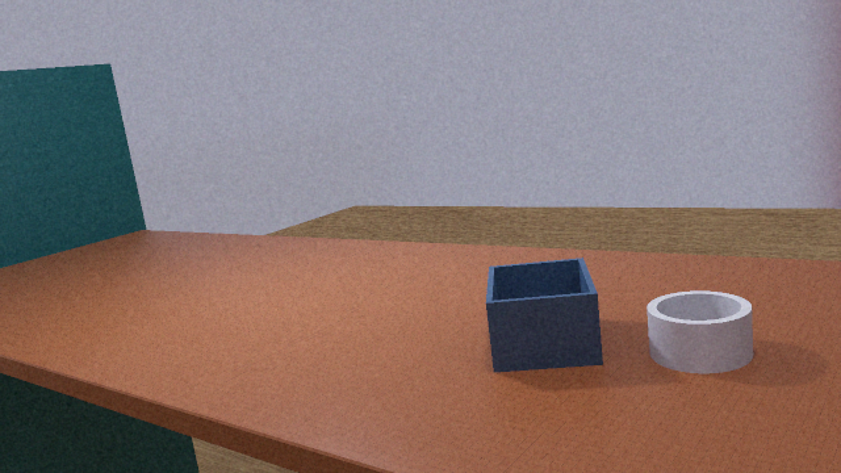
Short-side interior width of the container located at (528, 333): 95mm
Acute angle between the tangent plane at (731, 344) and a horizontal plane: 90°
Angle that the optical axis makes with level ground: 12°
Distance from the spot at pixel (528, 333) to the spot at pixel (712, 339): 167mm
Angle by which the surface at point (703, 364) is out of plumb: 0°
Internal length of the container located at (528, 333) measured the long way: 120mm
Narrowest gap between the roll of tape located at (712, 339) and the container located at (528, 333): 47mm
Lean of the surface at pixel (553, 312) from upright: 0°
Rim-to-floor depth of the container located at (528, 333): 67mm
